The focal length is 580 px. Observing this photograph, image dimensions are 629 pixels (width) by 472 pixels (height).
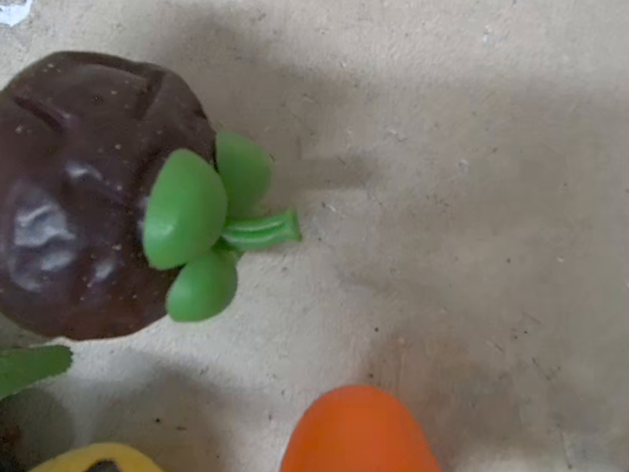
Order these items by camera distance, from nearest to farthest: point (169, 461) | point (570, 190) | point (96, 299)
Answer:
point (96, 299), point (570, 190), point (169, 461)

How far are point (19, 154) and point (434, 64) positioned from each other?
105mm

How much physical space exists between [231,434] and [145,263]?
62mm

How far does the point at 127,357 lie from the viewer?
0.572 feet

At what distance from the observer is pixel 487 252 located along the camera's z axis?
15.4 cm

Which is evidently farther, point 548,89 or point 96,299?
point 548,89

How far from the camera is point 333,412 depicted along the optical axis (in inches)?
5.21

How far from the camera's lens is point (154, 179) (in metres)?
0.121

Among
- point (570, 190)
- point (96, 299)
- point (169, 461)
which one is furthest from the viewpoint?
point (169, 461)

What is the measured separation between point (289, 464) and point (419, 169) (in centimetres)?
7.6

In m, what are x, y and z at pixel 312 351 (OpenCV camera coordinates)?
(0.001, 0.028, 0.163)

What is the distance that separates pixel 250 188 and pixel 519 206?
0.236 ft

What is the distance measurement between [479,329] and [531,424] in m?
0.025

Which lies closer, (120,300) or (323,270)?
(120,300)

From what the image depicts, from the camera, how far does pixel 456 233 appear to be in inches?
6.15

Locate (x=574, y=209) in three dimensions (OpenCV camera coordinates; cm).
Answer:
(7.0, -0.7, 15.0)

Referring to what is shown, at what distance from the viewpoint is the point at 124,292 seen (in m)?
0.128

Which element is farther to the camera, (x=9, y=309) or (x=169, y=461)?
(x=169, y=461)

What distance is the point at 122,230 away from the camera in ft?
0.395

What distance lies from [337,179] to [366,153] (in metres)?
0.011

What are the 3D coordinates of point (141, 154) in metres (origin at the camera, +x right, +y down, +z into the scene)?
(-0.035, -0.016, 0.121)

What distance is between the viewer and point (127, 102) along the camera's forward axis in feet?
0.414

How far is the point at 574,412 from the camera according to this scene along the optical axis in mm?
148
